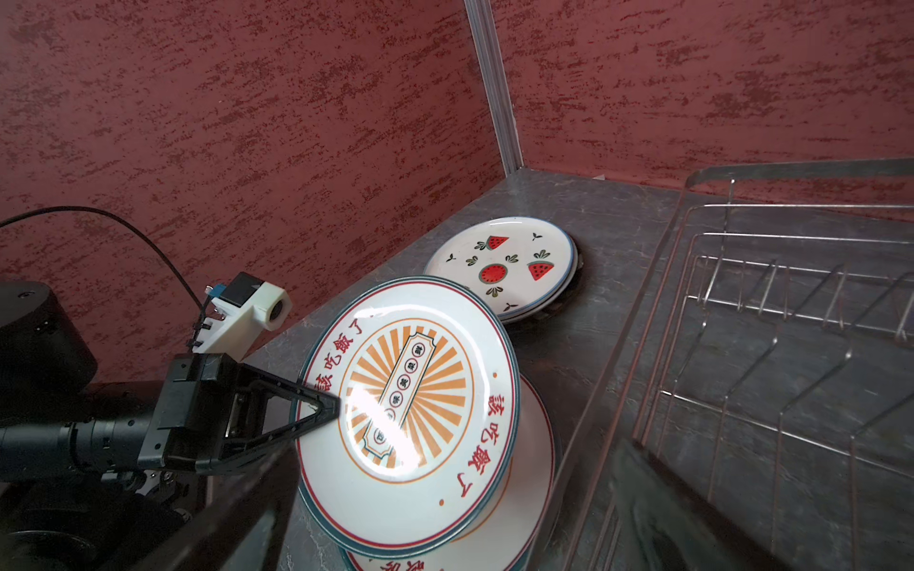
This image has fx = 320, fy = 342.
1. How far left or right of the fingertips is the white orange-sunburst plate @ (404, 467)? Report lengths in m. Reply in plain English.
0.030 meters to the left, approximately.
2. Current distance from fingertips to the dish rack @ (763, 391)? Report lengths in m. Reply in plain English.
Looks like 0.301 meters.
3. Please tell me how far I should go up or down in the end effector's frame to center on the white orange-sunburst plate @ (404, 467). Report lengths in m. Reply in plain English.
Should be 0.122 meters down.
4. I'd like the distance from the camera to the white orange-sunburst plate @ (404, 467). Report lengths in m. Reply in plain English.
0.222 meters.
